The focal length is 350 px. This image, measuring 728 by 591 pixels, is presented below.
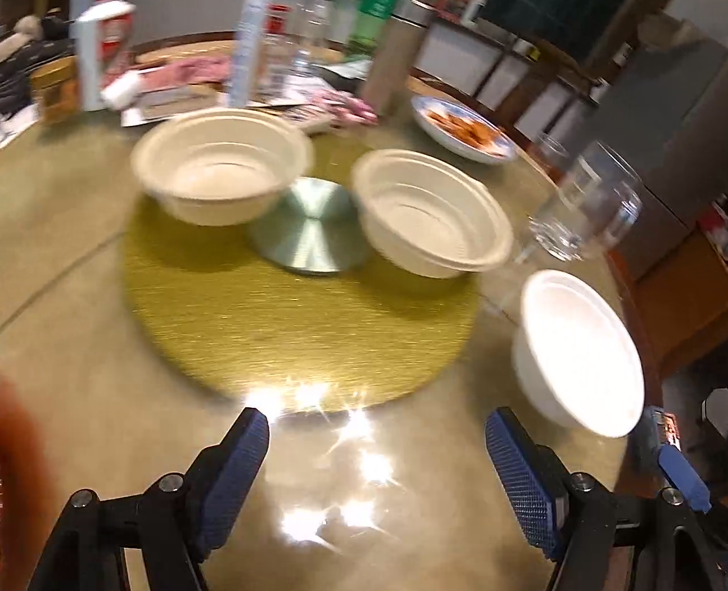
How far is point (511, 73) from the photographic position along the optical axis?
118.1 centimetres

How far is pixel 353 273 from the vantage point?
0.28 m

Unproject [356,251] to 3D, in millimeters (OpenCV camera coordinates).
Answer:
(-6, -36, 289)

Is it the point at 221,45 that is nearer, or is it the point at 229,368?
the point at 229,368

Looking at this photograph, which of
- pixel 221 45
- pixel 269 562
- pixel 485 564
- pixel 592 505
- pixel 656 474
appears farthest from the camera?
pixel 221 45

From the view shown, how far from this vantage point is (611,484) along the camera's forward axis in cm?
25.6

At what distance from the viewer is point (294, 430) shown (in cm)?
21.7

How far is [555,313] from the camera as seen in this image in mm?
277

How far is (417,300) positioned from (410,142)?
0.29 m

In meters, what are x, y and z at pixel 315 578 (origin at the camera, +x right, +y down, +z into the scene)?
(-0.033, 0.176, 0.162)

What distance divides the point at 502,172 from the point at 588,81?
86.4 centimetres

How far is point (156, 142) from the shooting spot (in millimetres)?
232

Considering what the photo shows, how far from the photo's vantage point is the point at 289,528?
17.8 centimetres

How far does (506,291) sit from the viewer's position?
1.184 feet

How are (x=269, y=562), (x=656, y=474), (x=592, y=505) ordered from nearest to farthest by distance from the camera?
(x=592, y=505) < (x=269, y=562) < (x=656, y=474)

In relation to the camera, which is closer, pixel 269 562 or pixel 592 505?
pixel 592 505

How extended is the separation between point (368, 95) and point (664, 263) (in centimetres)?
164.7

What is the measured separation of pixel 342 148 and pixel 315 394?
0.941 feet

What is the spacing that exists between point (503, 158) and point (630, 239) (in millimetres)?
1270

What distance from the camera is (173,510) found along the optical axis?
6.0 centimetres

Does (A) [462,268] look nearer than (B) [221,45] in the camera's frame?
Yes

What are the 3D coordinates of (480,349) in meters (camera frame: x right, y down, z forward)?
(0.107, 0.049, 0.304)
